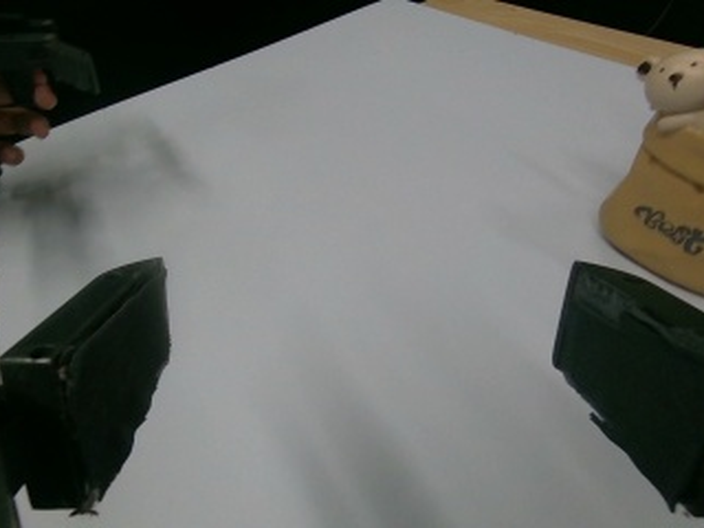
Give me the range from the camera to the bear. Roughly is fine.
197 millimeters
